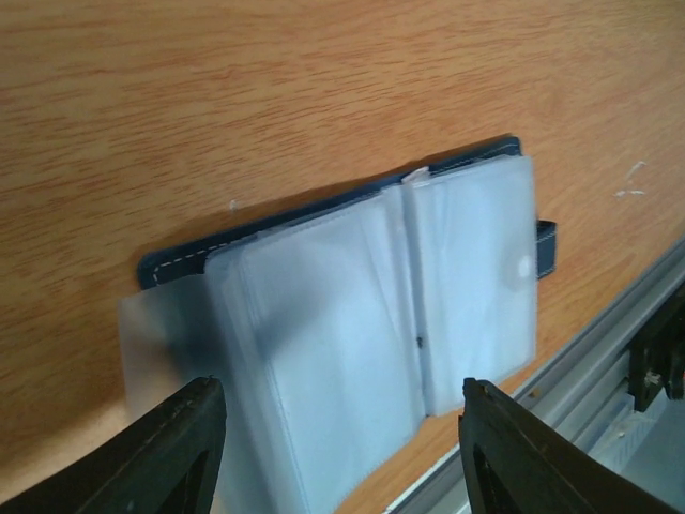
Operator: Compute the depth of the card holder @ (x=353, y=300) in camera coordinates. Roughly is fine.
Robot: ~5 in
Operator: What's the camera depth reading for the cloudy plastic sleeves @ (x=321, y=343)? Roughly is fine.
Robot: ~5 in
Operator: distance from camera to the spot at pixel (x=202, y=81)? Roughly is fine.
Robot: ~4 in
